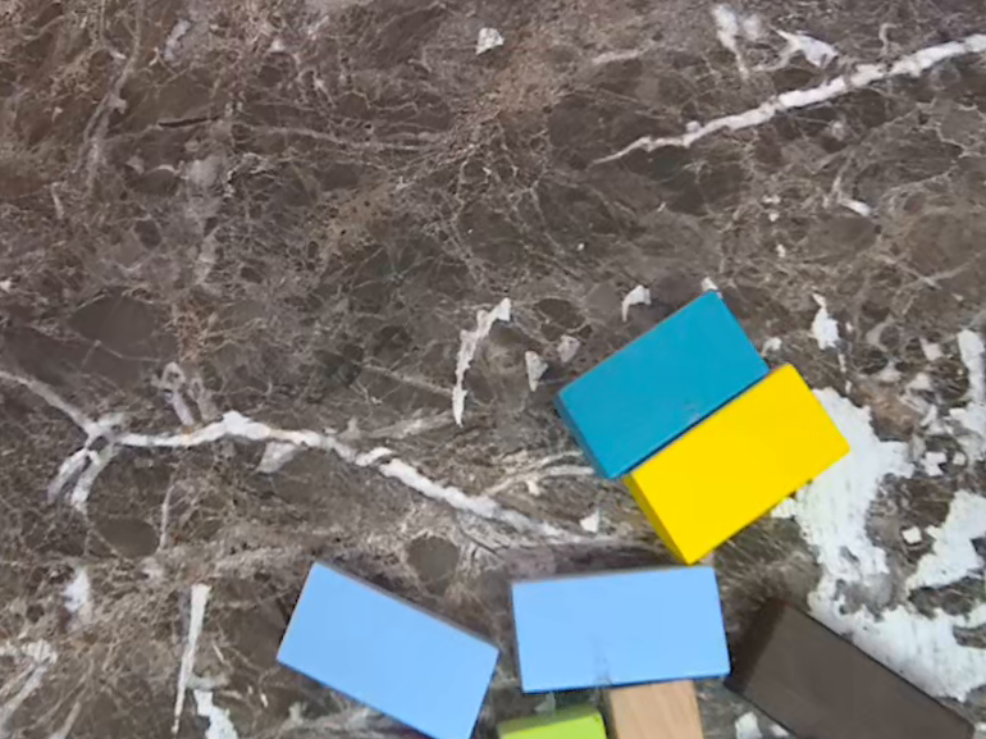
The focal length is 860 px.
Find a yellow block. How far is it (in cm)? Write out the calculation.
Location: (744, 459)
Opposite edges: (653, 523), (821, 406)
Size in pixels = √((821 − 653)² + (523 − 406)²) = 205 px
Actual size ≈ 6.2 cm
Distance from the camera = focal length × actual size / size in pixels = 860 × 6.2 / 205 = 26.0 cm
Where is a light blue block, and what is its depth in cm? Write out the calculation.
Location: (369, 646)
Opposite edges: (295, 609), (483, 701)
Size in pixels = √((483 − 295)² + (701 − 609)²) = 209 px
Actual size ≈ 6.0 cm
Distance from the camera = focal length × actual size / size in pixels = 860 × 6.0 / 209 = 24.7 cm
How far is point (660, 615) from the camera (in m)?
0.25
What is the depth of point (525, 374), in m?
0.28
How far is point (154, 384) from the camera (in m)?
0.29
